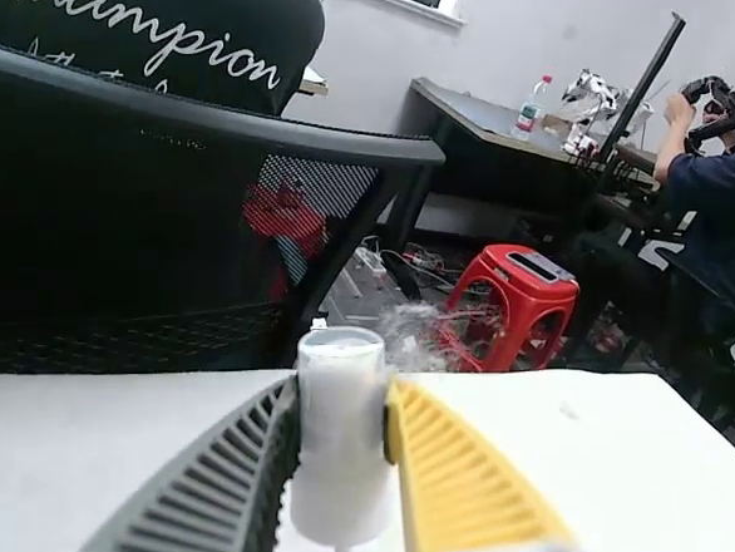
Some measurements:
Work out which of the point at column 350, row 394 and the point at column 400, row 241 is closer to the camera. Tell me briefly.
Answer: The point at column 350, row 394, I think.
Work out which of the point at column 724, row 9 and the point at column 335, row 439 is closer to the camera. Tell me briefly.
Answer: The point at column 335, row 439, I think.
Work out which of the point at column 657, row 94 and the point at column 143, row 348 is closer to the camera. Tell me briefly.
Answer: The point at column 143, row 348, I think.
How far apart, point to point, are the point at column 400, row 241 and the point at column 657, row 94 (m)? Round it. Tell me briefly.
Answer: Close to 1.3 meters.
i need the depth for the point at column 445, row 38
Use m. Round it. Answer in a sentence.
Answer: Its depth is about 2.2 meters.
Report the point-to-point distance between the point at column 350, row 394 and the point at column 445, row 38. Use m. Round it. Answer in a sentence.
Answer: I get 2.3 meters.
